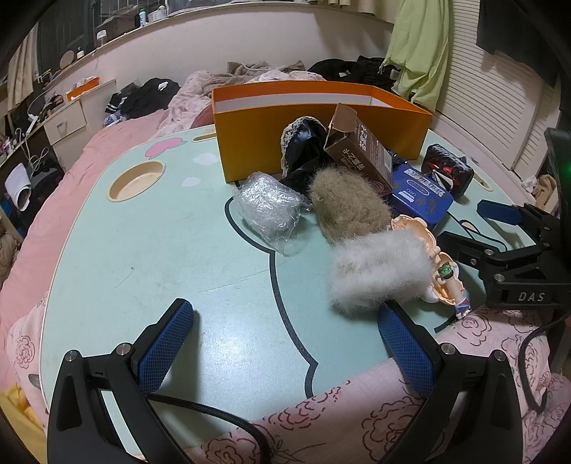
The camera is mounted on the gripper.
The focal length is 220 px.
- Can you estimate how far the spot at x=129, y=167 is from the spot at x=414, y=290 in centimetres? Use a full sentence.
- The real-world distance between the spot at x=414, y=290 and the spot at x=129, y=167 is approximately 32.3 cm.
- Looking at this photo, is the spot at x=414, y=290 or the spot at x=348, y=107 farther from where the picture was taken? Use a full sentence.
- Between the spot at x=348, y=107 and the spot at x=414, y=290, the one that lies farther from the camera is the spot at x=348, y=107.
- From the camera's point of view, is the spot at x=239, y=188 more than 40 cm away? Yes or no?
- no
- Could you check which is nearer to the camera, the spot at x=176, y=192 or the spot at x=347, y=70? Use a full sentence.
- Comparing the spot at x=176, y=192 with the spot at x=347, y=70, the nearer to the camera is the spot at x=176, y=192.
- Estimate the distance that separates the spot at x=348, y=107 and the spot at x=347, y=70. Answer in centimetres. Use a full sentence.
- The straight-line distance between the spot at x=348, y=107 and the spot at x=347, y=70 is 133.3 cm.
- Estimate how far from the lens the spot at x=129, y=167 is. Answer in centimetres. Use a full sentence.
- The z-distance from the camera to the spot at x=129, y=167 is 22.6 cm.
